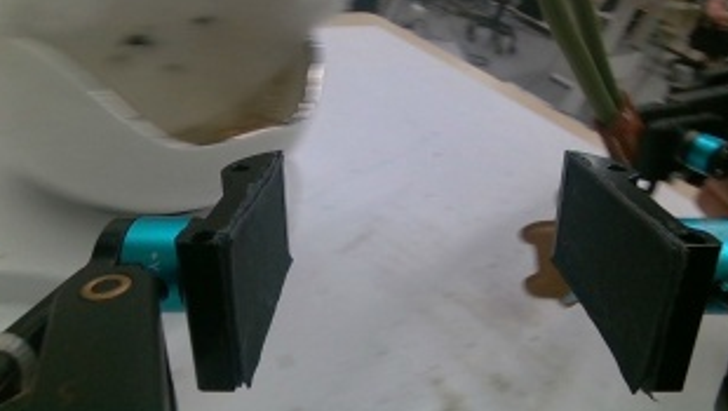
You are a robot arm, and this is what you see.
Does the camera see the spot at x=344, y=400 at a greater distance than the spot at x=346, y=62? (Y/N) N
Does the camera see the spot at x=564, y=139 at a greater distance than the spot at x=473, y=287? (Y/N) Y
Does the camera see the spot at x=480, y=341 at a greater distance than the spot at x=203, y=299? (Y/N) Y
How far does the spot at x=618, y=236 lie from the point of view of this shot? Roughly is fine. 8 cm
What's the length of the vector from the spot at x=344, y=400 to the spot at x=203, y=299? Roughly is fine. 14 cm
